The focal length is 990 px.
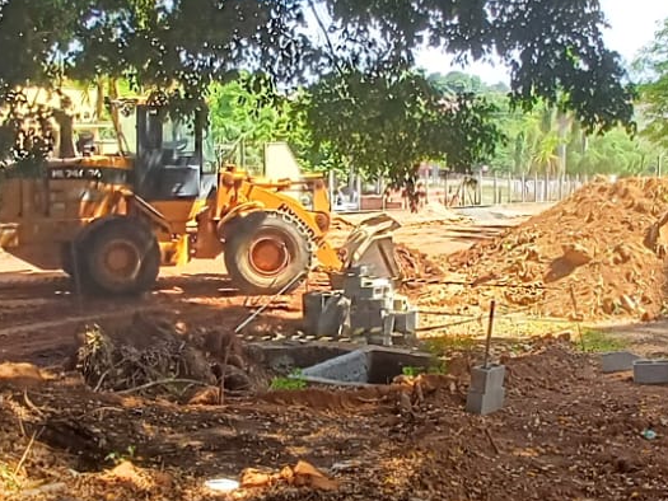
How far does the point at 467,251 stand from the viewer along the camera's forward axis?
17.1 m

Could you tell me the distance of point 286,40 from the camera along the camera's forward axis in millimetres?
7933

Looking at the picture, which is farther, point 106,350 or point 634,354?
point 634,354

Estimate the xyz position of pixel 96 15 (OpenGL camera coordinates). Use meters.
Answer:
(-1.91, 1.89, -8.00)

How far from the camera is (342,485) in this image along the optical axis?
16.9 ft

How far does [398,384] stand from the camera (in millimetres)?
7893

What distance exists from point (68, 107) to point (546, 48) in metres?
4.28

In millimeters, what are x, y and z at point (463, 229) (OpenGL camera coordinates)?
(3011, 484, -23036)

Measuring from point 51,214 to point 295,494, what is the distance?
9.16 meters

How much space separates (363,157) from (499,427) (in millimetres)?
2650

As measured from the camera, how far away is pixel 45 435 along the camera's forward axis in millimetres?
5437

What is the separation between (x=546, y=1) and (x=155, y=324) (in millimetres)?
4444

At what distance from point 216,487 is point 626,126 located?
4806 millimetres

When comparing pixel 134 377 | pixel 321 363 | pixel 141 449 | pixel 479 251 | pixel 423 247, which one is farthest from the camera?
pixel 423 247

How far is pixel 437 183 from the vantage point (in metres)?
44.1

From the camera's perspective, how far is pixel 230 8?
765cm

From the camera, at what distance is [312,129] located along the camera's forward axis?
8129mm

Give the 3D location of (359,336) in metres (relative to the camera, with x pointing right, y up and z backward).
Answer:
(0.25, -0.85, -9.79)

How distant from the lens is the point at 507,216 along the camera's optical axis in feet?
113

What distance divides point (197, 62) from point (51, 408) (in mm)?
3184

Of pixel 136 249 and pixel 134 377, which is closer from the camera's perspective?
pixel 134 377

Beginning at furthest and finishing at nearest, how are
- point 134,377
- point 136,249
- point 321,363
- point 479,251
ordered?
point 479,251
point 136,249
point 321,363
point 134,377

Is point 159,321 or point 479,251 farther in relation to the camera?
point 479,251
